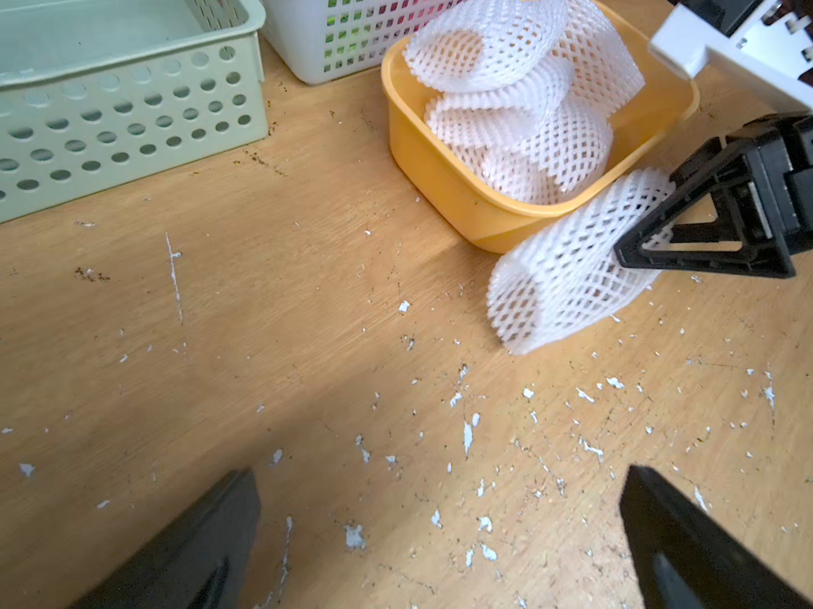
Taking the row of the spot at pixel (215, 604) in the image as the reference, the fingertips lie above it.
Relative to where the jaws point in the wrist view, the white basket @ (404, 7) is 12.5 cm up.
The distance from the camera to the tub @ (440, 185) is 25.1 cm.
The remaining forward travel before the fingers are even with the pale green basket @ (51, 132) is 14.0 cm.
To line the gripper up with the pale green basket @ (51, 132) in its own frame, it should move 19.2 cm left and 5.9 cm up.
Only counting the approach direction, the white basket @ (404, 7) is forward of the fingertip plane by 28.6 cm.
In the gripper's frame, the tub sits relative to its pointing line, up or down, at 2.2 cm up.
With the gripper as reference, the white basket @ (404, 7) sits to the left.
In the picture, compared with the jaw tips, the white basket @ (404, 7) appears higher.
